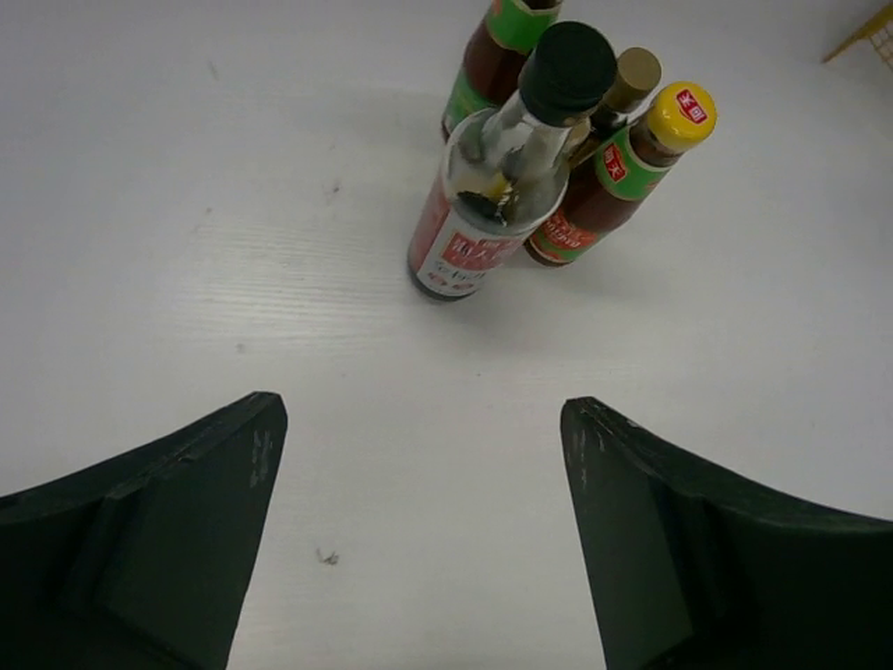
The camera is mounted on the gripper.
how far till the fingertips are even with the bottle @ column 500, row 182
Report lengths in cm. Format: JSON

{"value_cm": 13.5}

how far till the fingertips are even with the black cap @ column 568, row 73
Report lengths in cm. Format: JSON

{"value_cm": 10.9}

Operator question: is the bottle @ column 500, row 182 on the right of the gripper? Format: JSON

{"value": true}

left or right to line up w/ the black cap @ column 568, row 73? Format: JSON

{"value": "right"}

